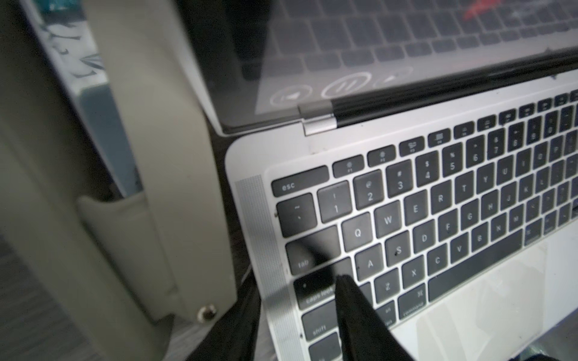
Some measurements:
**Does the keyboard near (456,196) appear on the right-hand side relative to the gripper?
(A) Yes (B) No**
A

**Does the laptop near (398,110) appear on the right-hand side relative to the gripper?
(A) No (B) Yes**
B

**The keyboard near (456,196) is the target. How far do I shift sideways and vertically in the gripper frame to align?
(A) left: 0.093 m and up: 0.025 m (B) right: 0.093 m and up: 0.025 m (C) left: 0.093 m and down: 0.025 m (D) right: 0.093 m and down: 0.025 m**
B

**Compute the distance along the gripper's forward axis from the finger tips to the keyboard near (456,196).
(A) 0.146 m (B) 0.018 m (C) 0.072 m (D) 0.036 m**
D

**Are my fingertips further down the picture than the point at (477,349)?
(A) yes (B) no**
B

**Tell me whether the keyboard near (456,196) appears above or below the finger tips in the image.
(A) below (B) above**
B

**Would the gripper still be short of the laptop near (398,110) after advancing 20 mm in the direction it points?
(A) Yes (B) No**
A

